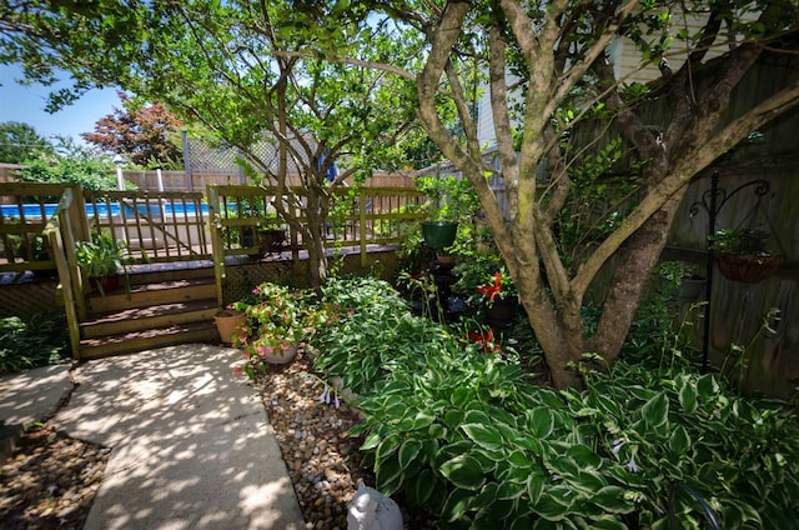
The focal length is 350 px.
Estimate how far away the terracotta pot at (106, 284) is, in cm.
388.0
